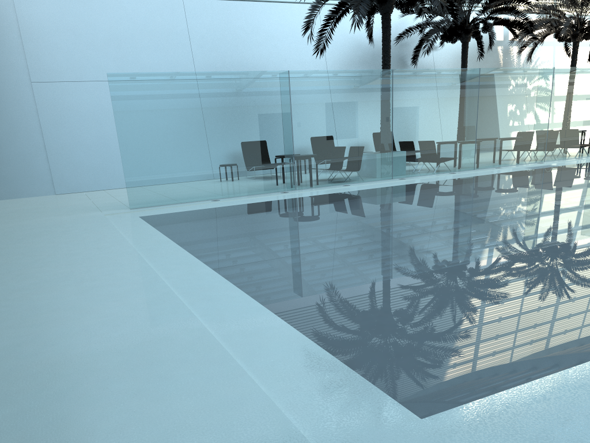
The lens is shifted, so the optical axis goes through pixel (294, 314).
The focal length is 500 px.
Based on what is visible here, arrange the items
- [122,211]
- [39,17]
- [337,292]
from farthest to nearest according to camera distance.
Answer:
[39,17] > [122,211] > [337,292]

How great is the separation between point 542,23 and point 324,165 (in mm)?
14492

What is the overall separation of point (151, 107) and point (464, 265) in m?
8.02

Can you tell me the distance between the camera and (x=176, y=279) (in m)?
5.14

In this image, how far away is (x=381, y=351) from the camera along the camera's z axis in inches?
127

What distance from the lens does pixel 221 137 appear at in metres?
11.1

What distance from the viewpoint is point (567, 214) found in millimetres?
7267

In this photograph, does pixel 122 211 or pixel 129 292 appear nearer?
pixel 129 292

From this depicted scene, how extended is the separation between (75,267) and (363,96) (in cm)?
908

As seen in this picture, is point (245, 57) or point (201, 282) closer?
point (201, 282)

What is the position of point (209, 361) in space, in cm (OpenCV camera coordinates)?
(-53, 29, 313)

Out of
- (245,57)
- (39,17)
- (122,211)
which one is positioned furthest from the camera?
(245,57)

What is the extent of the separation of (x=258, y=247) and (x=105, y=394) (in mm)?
3924

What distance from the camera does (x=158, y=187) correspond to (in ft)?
35.6

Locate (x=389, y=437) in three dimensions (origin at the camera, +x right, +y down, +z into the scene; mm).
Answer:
(435, 561, 2303)

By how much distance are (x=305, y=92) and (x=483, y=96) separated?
545 centimetres

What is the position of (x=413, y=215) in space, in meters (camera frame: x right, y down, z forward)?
(1.90, -1.59, 8.04)

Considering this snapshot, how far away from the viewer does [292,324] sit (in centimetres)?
378

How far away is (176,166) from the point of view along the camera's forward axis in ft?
35.7

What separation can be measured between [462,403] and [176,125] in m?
9.84

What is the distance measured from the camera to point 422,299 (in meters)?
4.15

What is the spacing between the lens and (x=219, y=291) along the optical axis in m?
4.68
